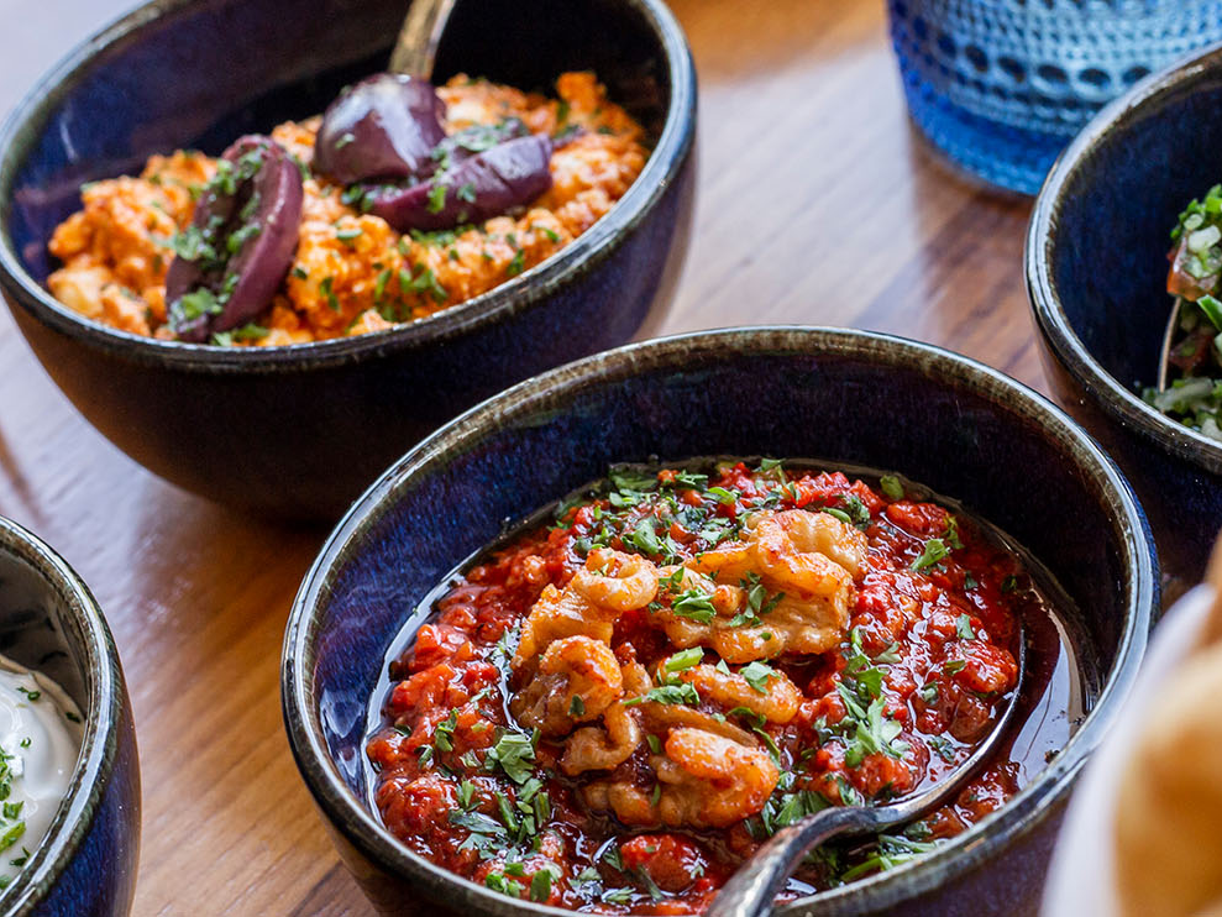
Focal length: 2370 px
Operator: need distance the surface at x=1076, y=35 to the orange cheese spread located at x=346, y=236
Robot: approx. 10.6 cm
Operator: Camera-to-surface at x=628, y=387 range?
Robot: approx. 28.7 cm
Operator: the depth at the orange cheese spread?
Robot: approx. 31.5 cm
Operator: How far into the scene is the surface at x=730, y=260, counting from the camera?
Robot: approx. 35.4 cm
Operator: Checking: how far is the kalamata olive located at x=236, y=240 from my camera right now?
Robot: approx. 31.9 cm
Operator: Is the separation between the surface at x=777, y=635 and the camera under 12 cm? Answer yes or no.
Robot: no
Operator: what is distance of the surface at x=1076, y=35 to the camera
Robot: approx. 33.6 cm
